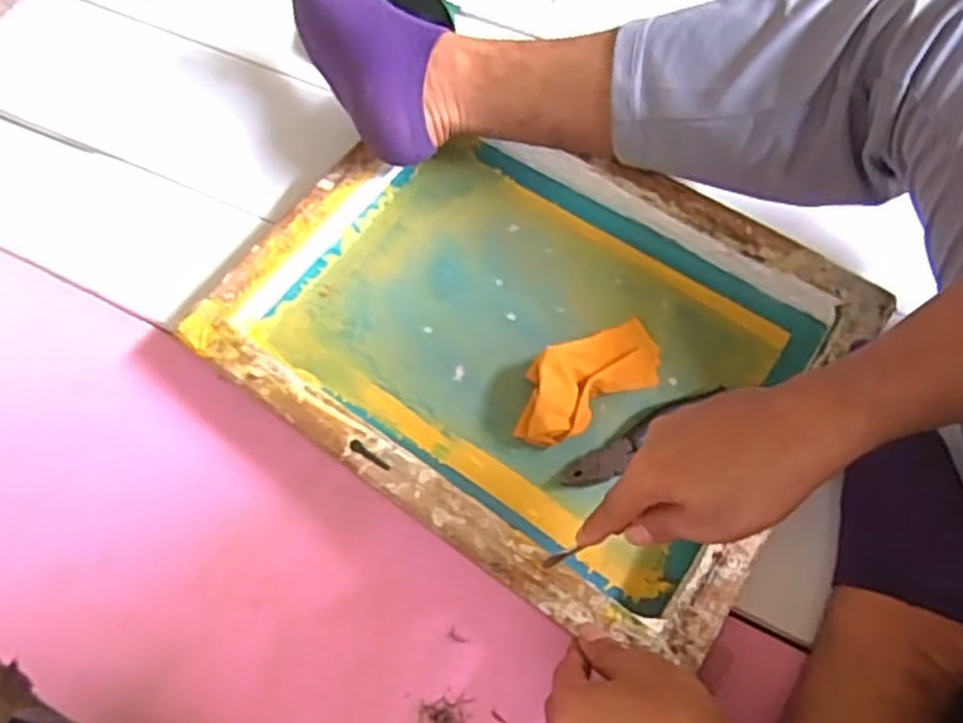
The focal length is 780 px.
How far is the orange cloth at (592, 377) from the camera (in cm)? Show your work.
Endpoints: (514, 436), (657, 344)
Actual size ≈ 13.6 cm
Size in the image = √((657 − 514)² + (436 − 344)²) = 170 px
Depth = focal length × actual size / size in the image = 780 × 13.6 / 170 = 62.4 cm
